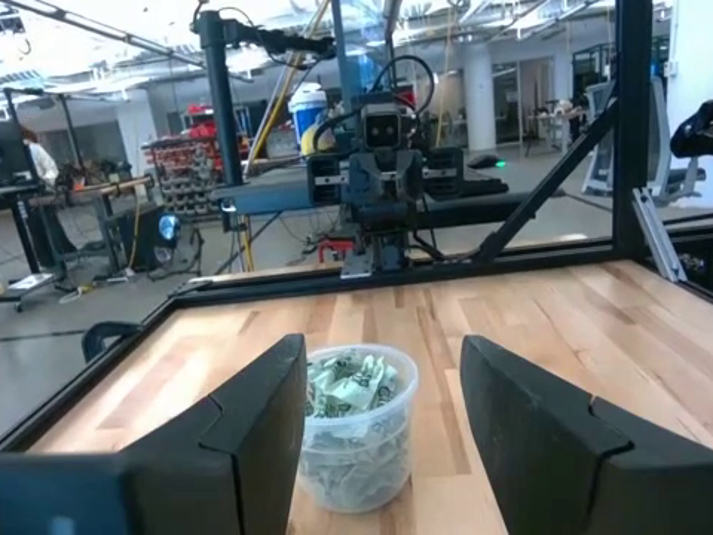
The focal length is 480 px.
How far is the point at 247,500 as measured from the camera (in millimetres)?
62

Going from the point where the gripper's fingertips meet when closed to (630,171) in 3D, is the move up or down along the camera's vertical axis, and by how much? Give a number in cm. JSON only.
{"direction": "up", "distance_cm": 13.8}

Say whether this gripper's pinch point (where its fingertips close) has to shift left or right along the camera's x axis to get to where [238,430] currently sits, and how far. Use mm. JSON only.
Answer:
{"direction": "left", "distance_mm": 22}

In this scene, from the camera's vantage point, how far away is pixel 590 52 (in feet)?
10.920

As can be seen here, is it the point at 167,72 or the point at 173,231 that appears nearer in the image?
the point at 173,231

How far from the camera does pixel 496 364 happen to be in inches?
3.50

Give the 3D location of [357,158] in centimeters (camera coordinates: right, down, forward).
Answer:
(0.0, -12.1, 53.7)

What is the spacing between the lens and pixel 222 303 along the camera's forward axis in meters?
0.580

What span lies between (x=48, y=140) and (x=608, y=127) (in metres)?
4.075

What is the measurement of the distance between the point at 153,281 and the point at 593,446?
10.755 feet

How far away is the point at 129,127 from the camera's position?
3608 millimetres

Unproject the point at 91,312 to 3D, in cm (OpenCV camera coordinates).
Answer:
(-153.8, 26.3, 272.5)

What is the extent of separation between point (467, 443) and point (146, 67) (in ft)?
12.876

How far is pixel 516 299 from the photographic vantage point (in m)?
0.487

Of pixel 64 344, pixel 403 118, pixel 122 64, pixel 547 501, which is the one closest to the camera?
pixel 547 501

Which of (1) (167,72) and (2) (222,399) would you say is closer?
(2) (222,399)

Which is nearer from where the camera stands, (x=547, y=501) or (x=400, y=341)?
(x=547, y=501)

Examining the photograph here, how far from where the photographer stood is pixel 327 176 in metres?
0.575

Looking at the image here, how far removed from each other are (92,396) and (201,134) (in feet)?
10.596

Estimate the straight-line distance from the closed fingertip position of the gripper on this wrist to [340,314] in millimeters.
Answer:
401

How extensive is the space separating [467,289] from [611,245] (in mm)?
218

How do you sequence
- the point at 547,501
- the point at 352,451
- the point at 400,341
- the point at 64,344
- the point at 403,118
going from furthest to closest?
1. the point at 64,344
2. the point at 403,118
3. the point at 400,341
4. the point at 352,451
5. the point at 547,501

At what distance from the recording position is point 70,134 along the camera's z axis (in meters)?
3.541

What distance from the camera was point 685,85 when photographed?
9.028 feet

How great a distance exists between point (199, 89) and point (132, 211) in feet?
3.678

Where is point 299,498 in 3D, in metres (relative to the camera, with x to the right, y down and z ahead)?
(-0.035, 0.141, 0.291)

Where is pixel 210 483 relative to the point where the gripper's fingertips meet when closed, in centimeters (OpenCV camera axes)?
(-2.2, 0.2, -6.1)
